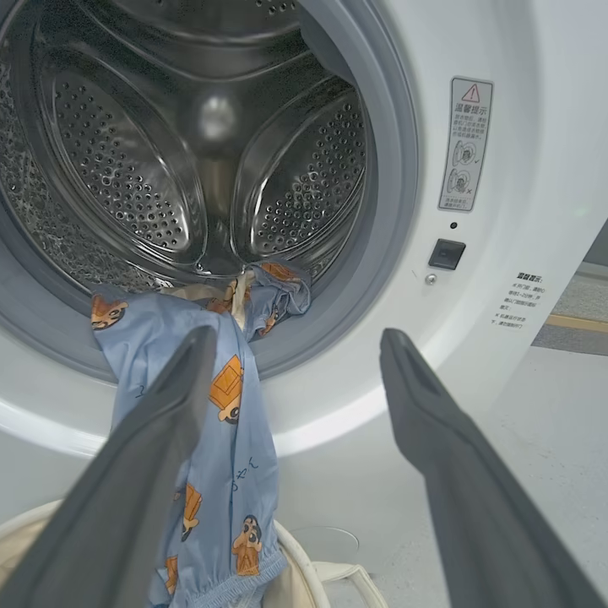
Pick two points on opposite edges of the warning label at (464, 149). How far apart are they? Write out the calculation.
Actual size ≈ 8.5 cm
Opposite edges: (459, 210), (472, 79)
Apparent size = √((472 − 459)² + (210 − 79)²) = 132 px
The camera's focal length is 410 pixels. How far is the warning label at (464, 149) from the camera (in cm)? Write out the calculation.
Depth = focal length × actual size ÷ apparent size = 410 × 8.5 ÷ 132 = 26.4 cm
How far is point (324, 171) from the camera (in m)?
0.631
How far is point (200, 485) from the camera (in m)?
0.340
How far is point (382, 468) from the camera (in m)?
0.413
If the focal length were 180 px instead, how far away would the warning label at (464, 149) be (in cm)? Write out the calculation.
Depth = focal length × actual size ÷ apparent size = 180 × 8.5 ÷ 132 = 11.6 cm
